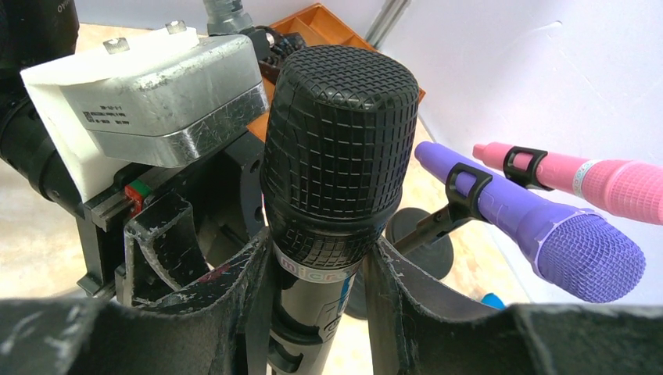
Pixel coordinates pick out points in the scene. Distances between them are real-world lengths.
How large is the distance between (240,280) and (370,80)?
6.1 centimetres

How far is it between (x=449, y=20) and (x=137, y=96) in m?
0.665

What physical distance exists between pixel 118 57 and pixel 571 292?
0.775 ft

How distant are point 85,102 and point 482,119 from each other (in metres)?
0.622

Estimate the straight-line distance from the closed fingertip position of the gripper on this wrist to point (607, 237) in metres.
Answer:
0.155

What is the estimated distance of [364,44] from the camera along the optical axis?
62.2 cm

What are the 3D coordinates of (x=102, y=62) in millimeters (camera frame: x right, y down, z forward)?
(-59, -33, 86)

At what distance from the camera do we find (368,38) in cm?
74.6

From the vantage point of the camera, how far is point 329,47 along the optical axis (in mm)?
96

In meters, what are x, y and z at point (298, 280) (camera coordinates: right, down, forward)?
(-0.012, 0.032, 0.119)

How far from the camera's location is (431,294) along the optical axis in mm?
79

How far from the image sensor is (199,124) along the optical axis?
0.295 ft

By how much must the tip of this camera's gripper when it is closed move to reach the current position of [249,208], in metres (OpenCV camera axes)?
(-0.036, -0.011, 0.017)

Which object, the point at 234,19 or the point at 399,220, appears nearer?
the point at 234,19

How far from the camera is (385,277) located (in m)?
0.092

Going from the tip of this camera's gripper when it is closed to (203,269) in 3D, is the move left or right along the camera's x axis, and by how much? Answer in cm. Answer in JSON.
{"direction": "left", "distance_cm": 5.4}

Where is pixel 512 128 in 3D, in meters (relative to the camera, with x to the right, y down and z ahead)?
(0.304, -0.103, 0.564)

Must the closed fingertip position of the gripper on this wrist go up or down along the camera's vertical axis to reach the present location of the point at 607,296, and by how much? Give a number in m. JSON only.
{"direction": "down", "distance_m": 0.037}

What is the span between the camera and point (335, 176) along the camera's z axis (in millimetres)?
88

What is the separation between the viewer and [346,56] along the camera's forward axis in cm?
9.3

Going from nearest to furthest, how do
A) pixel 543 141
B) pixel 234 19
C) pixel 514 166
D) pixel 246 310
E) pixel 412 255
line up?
1. pixel 246 310
2. pixel 234 19
3. pixel 514 166
4. pixel 412 255
5. pixel 543 141

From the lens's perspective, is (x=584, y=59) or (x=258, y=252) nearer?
(x=258, y=252)

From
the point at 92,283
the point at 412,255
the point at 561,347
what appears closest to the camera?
the point at 561,347

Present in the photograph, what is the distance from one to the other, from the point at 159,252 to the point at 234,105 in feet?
0.204

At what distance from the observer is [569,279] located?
0.611ft

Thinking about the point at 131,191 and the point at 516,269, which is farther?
the point at 516,269

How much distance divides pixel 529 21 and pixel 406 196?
12.95 inches
